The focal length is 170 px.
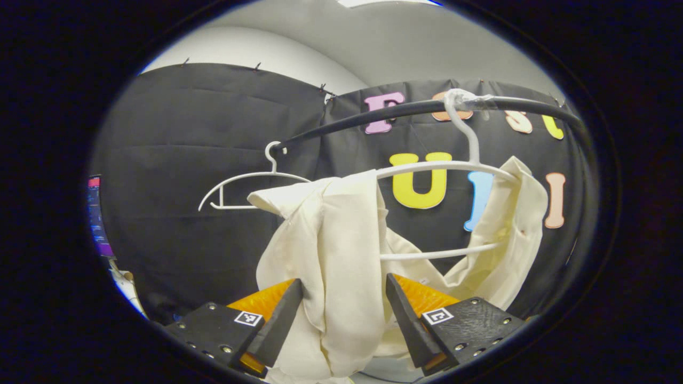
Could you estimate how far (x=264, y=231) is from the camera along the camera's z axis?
3.065ft

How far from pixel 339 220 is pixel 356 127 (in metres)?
1.06

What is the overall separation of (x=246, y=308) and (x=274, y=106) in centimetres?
119.2

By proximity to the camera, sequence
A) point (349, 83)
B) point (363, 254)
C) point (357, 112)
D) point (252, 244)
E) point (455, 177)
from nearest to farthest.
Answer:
point (363, 254) < point (455, 177) < point (252, 244) < point (357, 112) < point (349, 83)

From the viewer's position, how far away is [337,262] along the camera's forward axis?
0.374ft

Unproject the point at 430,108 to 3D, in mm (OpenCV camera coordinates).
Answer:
(105, -117, 157)

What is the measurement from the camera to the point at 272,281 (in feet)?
0.44

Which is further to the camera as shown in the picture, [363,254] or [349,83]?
[349,83]

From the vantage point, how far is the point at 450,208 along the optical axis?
2.201 feet

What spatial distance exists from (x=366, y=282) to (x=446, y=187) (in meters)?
0.76

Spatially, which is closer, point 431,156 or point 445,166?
point 445,166

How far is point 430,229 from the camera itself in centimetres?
71.9

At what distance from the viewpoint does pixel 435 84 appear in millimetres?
710

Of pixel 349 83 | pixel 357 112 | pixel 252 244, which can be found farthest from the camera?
pixel 349 83

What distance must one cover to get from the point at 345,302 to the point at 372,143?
3.244 feet

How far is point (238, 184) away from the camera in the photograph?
80.1 cm

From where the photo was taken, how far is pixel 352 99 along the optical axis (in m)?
1.07

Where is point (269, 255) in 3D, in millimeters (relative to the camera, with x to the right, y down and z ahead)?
(-66, 63, 137)

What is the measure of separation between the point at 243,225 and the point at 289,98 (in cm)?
101.4

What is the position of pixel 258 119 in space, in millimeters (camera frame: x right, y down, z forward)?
(-504, -520, 855)

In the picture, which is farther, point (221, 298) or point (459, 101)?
point (221, 298)

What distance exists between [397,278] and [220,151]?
971 millimetres

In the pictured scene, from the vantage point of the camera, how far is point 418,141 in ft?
2.63
